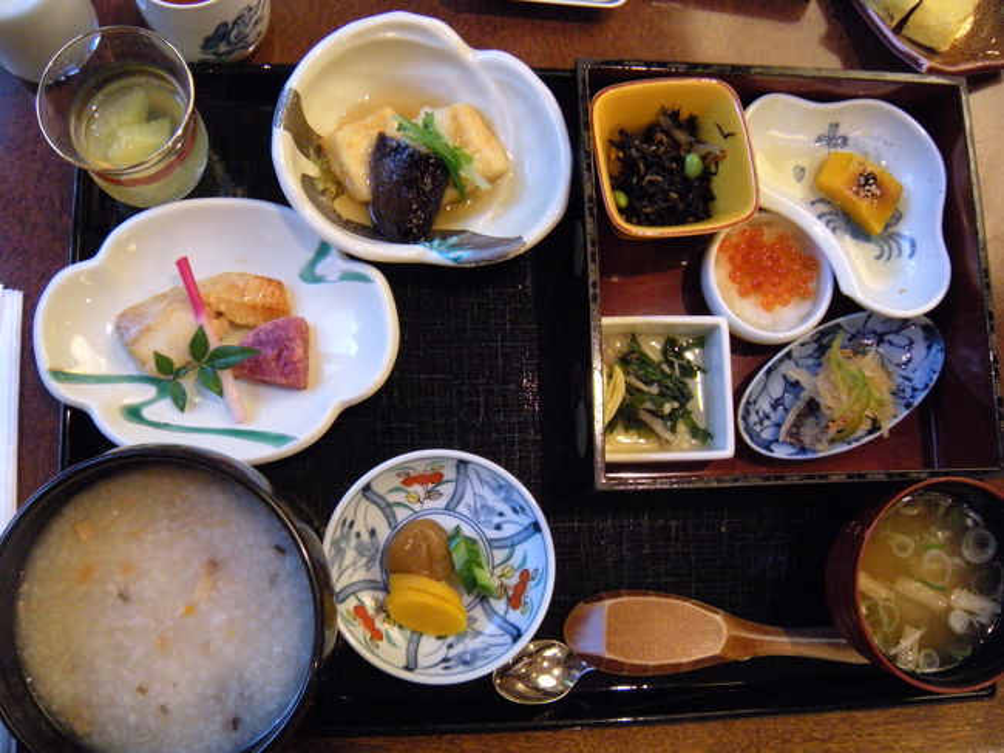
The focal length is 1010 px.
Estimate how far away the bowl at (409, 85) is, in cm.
54.3
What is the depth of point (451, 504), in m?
0.506
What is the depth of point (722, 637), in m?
0.522
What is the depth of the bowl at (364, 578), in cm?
52.1
